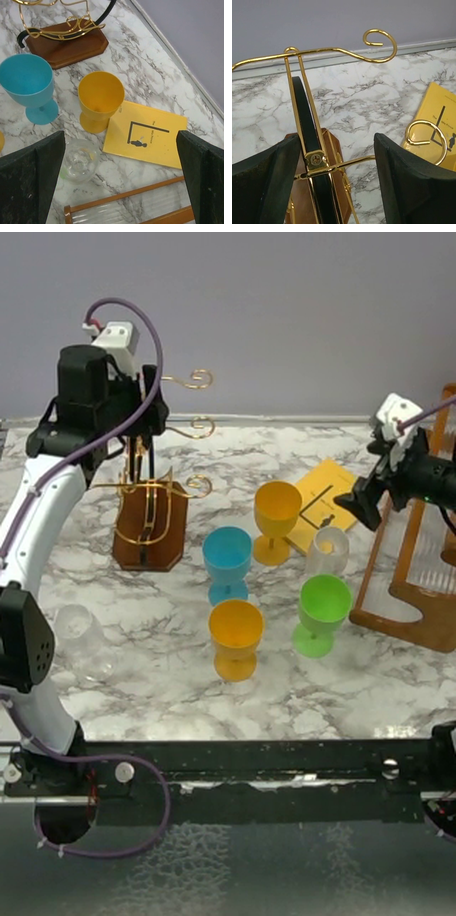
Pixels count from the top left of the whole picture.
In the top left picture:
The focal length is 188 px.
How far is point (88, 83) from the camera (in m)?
0.354
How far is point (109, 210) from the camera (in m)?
0.413
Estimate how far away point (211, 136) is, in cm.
55.4
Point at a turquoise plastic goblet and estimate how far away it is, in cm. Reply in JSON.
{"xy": [24, 83], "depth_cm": 36.4}
